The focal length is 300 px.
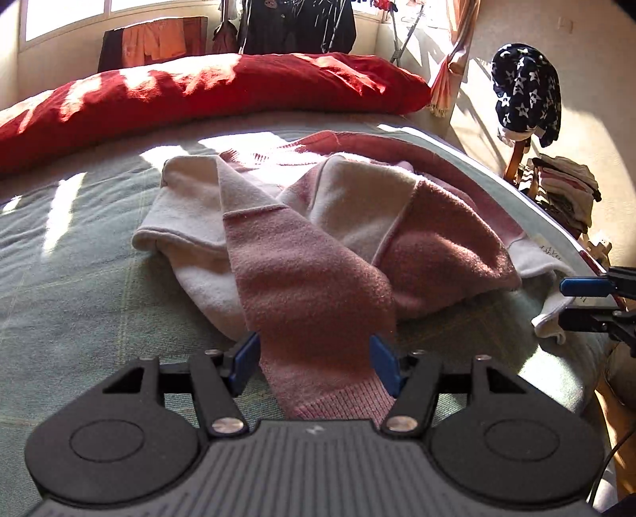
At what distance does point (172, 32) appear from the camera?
3.663 ft

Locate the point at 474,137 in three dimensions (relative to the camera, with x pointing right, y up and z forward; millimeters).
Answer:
(1021, 837, 1561)

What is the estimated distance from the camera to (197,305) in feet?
0.69

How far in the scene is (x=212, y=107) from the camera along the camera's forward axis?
0.58 meters

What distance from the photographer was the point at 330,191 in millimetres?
271

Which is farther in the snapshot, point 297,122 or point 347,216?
point 297,122

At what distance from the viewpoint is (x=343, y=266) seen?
0.719 ft

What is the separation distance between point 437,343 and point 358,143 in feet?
1.17

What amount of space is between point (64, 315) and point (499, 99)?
1.35 m

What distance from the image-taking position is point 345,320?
0.21 meters

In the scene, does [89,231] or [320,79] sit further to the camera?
[320,79]

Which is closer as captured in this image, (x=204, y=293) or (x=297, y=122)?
(x=204, y=293)

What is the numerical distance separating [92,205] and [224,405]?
0.42 meters

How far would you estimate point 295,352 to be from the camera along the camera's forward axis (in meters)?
0.20

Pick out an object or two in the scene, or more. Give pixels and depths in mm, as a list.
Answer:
- red duvet (199, 92): 549 mm
- star-patterned garment (525, 92): 702 mm
- green bed cover (80, 278): 232 mm

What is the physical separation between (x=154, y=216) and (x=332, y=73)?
72.1 centimetres

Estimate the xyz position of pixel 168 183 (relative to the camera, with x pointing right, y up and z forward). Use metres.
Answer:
(-0.179, 0.103, 0.322)

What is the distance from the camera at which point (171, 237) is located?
0.24 m
